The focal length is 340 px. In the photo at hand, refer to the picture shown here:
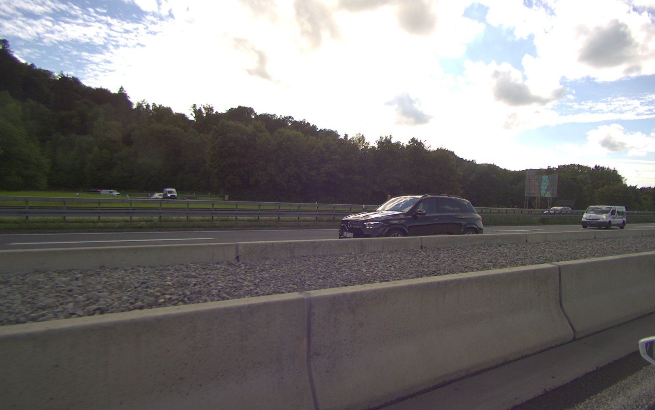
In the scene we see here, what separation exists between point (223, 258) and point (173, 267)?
2.50ft

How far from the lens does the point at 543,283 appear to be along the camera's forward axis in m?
4.10

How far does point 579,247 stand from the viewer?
714 centimetres

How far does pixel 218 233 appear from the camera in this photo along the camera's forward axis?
1405 centimetres

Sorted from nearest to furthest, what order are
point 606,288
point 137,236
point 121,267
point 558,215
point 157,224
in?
1. point 121,267
2. point 606,288
3. point 137,236
4. point 157,224
5. point 558,215

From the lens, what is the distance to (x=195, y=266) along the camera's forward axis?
3992 mm

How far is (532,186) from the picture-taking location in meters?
67.3

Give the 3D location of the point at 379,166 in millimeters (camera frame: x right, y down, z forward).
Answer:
(9552, -7562, 64721)

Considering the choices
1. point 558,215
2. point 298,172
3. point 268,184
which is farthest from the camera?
point 298,172

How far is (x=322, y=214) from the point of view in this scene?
2215cm

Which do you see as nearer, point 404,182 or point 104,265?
point 104,265

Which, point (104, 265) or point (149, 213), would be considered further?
point (149, 213)

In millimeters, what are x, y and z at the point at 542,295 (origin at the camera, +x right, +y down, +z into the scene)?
(2547, 1016, 4032)

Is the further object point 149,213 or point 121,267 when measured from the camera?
point 149,213

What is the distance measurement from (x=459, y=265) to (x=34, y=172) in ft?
269

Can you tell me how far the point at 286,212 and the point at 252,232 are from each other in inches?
214

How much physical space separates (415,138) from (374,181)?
10060 millimetres

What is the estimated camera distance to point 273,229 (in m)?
17.1

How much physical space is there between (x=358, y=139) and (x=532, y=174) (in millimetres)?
37623

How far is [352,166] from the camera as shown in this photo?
55.6 metres

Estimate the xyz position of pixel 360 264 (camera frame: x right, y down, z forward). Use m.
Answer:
(0.41, 0.74, 4.55)

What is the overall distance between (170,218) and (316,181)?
118ft

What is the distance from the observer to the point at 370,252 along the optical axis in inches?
219
